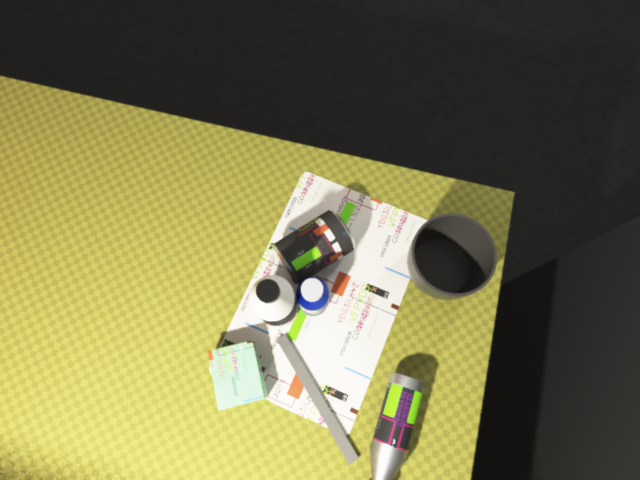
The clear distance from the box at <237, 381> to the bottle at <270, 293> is 31 mm.
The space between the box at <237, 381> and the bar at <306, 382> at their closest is 31 mm.
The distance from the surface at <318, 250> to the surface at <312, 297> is 86 mm.
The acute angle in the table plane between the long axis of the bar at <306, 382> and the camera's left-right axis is 58°.
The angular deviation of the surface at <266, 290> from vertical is 90°.
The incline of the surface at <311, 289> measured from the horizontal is 0°.
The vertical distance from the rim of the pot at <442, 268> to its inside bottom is 87 mm.
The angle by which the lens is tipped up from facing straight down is 16°.
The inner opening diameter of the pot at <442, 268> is 114 mm.
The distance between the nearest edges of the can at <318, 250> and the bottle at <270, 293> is 11 mm.
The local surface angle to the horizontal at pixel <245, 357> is 0°.
